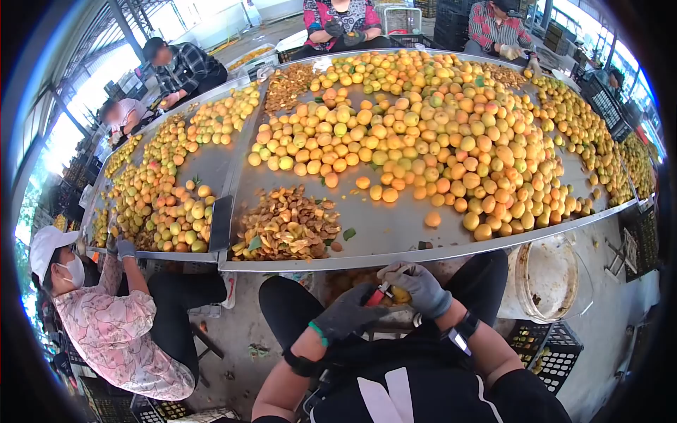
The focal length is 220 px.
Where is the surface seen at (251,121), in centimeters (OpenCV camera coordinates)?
(-35.1, -34.7, 72.9)

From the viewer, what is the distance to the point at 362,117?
632 mm

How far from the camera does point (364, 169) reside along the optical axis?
2.081ft

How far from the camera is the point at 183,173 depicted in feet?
2.402

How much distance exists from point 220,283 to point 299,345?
0.683 metres

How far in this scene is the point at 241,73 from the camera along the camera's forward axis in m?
1.333

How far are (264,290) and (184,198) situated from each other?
18.48 inches

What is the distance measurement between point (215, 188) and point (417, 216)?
0.679 m

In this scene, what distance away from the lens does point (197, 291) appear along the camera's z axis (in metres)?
0.679

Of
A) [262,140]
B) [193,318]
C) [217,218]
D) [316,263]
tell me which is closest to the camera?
[316,263]

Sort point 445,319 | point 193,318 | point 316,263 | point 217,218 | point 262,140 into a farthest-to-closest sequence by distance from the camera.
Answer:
point 193,318 → point 262,140 → point 217,218 → point 316,263 → point 445,319

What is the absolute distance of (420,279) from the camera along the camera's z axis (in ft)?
1.118

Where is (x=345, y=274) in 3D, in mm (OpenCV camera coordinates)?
(10, 204, 679)

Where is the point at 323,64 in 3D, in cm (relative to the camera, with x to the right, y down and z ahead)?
(-10.1, -77.6, 95.5)

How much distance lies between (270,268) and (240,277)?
0.587 metres

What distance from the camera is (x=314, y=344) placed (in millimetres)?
306

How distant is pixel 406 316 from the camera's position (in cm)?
77.7

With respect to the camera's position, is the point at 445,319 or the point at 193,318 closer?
the point at 445,319

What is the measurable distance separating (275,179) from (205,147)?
1.444 feet

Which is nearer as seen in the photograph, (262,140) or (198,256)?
(198,256)

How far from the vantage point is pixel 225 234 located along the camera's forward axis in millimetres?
524

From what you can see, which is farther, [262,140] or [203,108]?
[203,108]

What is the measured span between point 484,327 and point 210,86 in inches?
66.24
